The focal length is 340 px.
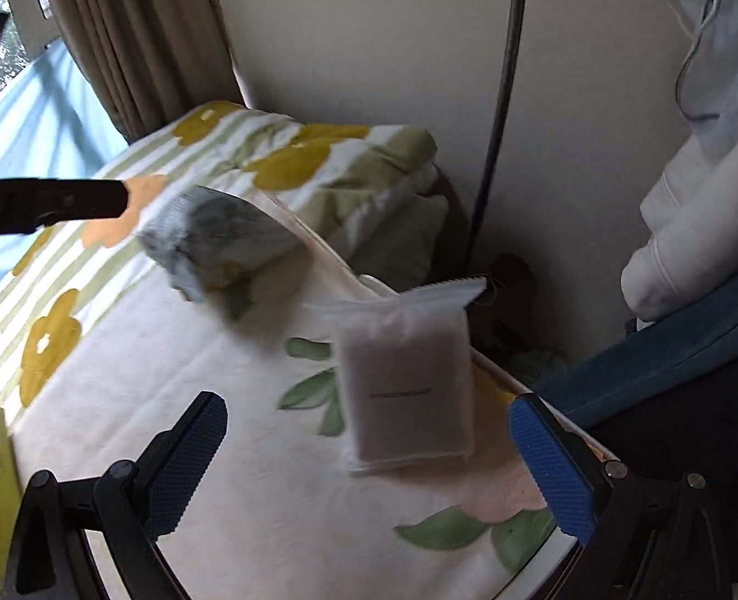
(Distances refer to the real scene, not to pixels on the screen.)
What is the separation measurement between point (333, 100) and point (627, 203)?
776 millimetres

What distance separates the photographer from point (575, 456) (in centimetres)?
6.8

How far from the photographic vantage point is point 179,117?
970 millimetres

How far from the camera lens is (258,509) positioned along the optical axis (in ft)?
0.576

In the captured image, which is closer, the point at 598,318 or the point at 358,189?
the point at 358,189

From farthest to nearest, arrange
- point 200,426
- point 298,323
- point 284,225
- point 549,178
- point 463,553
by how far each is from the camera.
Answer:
point 549,178 > point 284,225 > point 298,323 > point 463,553 > point 200,426

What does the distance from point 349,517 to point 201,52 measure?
1.417m

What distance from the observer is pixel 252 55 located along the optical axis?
2.947 feet

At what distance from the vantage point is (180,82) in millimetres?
959

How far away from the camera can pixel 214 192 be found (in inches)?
9.59

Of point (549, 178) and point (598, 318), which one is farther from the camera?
point (598, 318)

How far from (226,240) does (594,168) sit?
22.79 inches

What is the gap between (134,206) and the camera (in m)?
0.691

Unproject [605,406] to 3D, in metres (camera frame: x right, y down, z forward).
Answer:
(0.216, 0.096, 0.242)

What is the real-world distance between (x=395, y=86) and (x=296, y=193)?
382 millimetres

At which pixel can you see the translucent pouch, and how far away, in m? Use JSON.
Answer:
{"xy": [406, 385], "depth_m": 0.157}

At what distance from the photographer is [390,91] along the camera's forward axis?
0.679m

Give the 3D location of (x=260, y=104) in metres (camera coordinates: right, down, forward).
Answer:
(-0.414, -0.751, 1.095)
